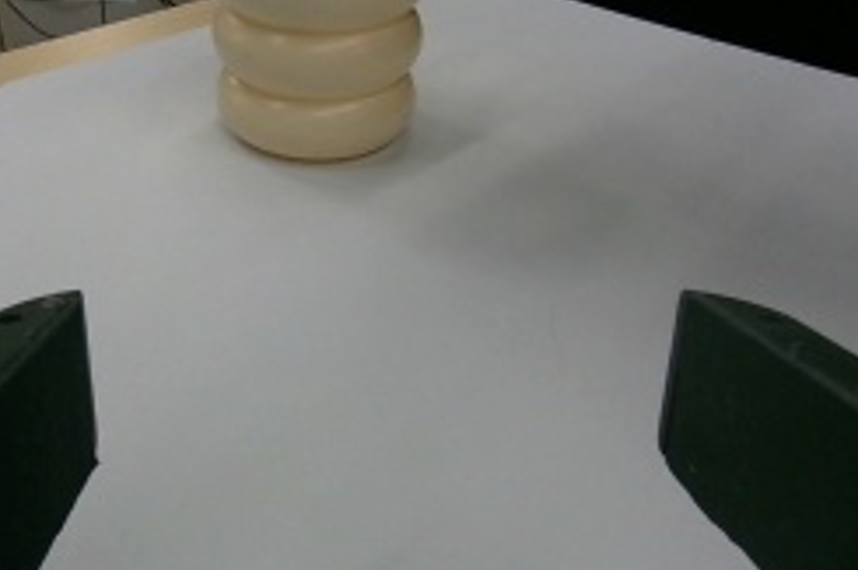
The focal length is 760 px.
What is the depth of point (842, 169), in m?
0.39
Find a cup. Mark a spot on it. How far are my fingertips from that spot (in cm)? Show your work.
Where the fingertips would meet: at (383, 330), depth: about 11.4 cm
Cup: at (316, 29), depth: about 33.0 cm
Ahead = object depth - fingertip depth = 33.0 - 11.4 = 21.6 cm
Right of the fingertips: about -1.0 cm
Down from the fingertips: about -11.6 cm
Distance = sqrt(ahead^2 + right^2 + down^2) = sqrt(21.6^2 + (-1.0)^2 + (-11.6)^2) = 24.5 cm
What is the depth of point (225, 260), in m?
0.31
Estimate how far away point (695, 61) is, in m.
0.49
